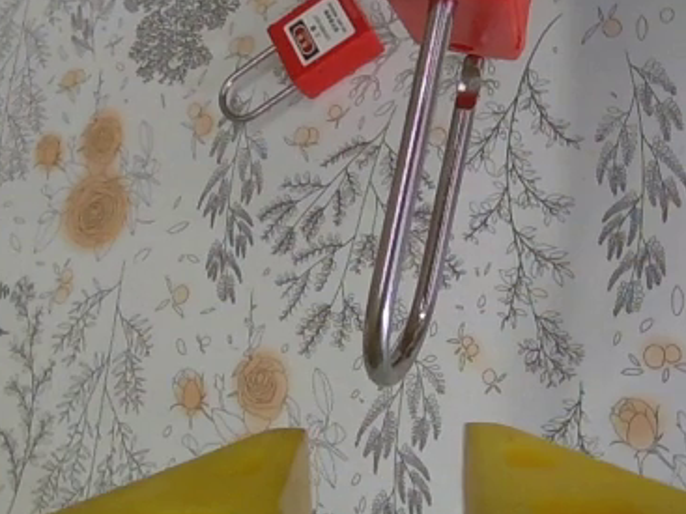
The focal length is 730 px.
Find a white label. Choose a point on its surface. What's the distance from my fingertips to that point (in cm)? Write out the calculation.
Where the fingertips would meet: pixel (381, 462), depth ~ 9.4 cm
White label: pixel (320, 27), depth ~ 35.0 cm
Forward = object depth - fingertip depth = 35.0 - 9.4 = 25.6 cm
Right of the fingertips ~ -2.4 cm
Down from the fingertips ~ -11.5 cm
Distance = sqrt(forward**2 + right**2 + down**2) = sqrt(25.6**2 + (-2.4)**2 + (-11.5)**2) = 28.2 cm
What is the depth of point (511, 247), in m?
0.308
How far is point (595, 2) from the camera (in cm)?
32.3
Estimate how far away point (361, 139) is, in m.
0.348
